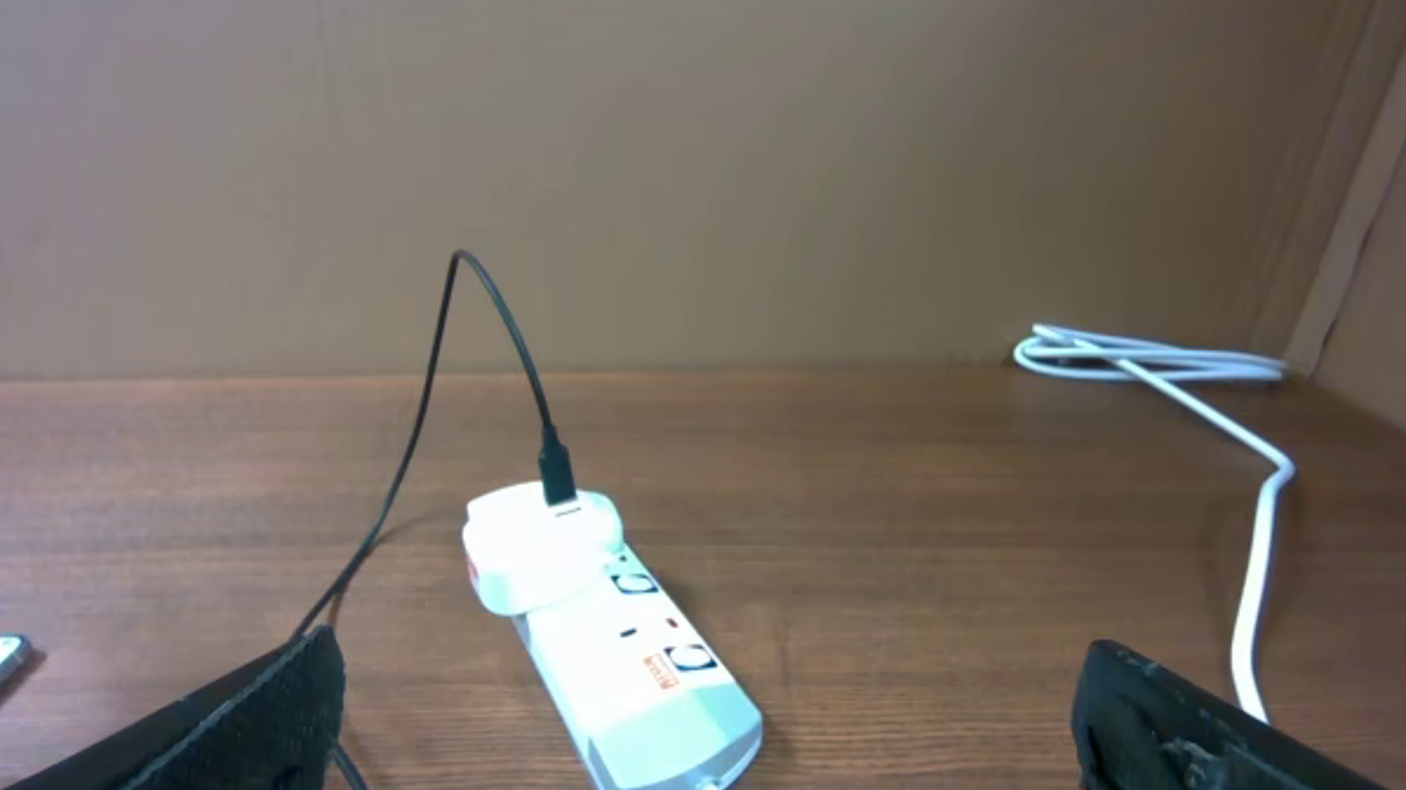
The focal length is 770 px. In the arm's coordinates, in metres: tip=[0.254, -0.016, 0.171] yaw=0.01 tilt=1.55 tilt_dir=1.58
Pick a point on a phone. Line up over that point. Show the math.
Phone: pixel (3, 652)
Spot straight below the gripper: below the picture
Gap right in the picture ≈ -0.312 m
Gap up in the picture ≈ 0.178 m
Picture right, in the arm's axes = (cos(yaw), sin(yaw)) = (cos(0.01), sin(0.01)) = (1.000, 0.010)
Picture up, in the arm's axes = (-sin(yaw), cos(yaw)) = (-0.010, 1.000)
Move = gap right × picture right + gap up × picture up = -0.312 × (1.000, 0.010) + 0.178 × (-0.010, 1.000) = (-0.314, 0.175) m
New position = tip + move = (0.254, -0.016) + (-0.314, 0.175) = (-0.060, 0.159) m
Distance to move = √((-0.314)² + 0.175²) = 0.359 m
Lined up to begin with (within 0.02 m)? 0.359 ≥ 0.02, so no
